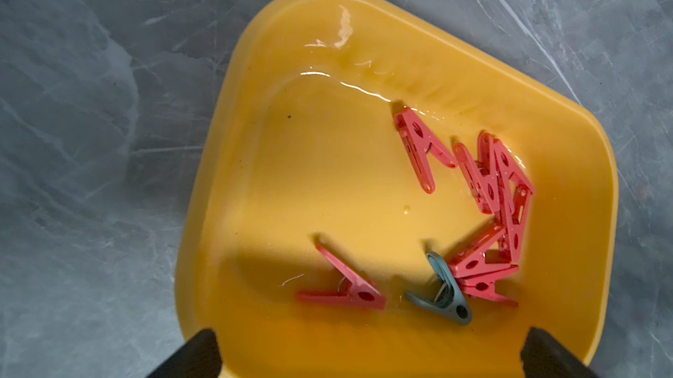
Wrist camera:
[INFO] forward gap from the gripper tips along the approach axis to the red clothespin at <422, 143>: 13.3 centimeters
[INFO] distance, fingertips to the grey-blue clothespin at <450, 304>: 13.3 centimeters
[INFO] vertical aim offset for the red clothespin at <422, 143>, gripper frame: 0.6 centimeters up
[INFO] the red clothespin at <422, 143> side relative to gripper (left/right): right
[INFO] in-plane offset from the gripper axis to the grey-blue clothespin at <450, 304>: 4.9 centimeters right; 8.6 centimeters down
